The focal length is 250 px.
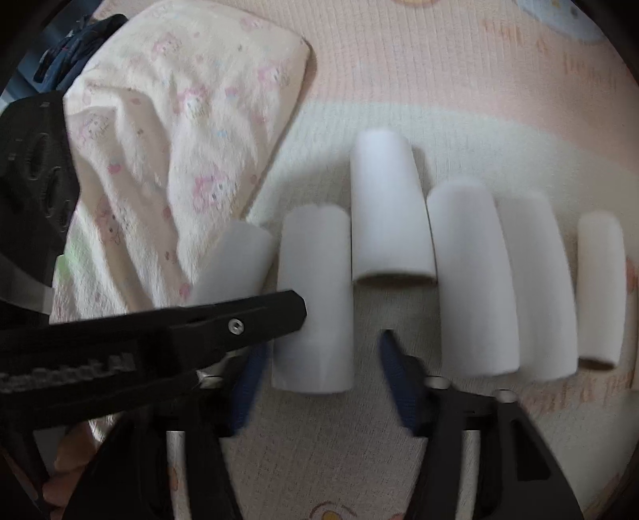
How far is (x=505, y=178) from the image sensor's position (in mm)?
119

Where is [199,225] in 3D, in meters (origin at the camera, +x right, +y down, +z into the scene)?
(-0.099, -0.037, 0.182)

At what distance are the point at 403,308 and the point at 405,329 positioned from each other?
0.035 feet

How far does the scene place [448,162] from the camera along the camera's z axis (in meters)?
0.14

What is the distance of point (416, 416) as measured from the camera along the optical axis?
0.203 ft

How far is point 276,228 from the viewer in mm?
163

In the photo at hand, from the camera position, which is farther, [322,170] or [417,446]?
[322,170]

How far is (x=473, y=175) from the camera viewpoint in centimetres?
12.7

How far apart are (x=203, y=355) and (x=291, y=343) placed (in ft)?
0.16

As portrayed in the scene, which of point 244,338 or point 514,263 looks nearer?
point 244,338

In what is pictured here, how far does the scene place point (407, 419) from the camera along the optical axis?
0.220ft

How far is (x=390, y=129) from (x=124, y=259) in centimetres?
23.0

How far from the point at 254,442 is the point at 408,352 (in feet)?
0.34

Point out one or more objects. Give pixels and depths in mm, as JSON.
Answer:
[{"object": "pillow", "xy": [180, 132], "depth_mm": 161}]

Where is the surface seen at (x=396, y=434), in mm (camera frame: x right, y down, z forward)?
(38, 81, 97)

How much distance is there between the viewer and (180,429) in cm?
4.9

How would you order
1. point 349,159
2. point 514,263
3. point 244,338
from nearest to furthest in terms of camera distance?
point 244,338, point 514,263, point 349,159

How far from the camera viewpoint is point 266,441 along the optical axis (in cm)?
11.6
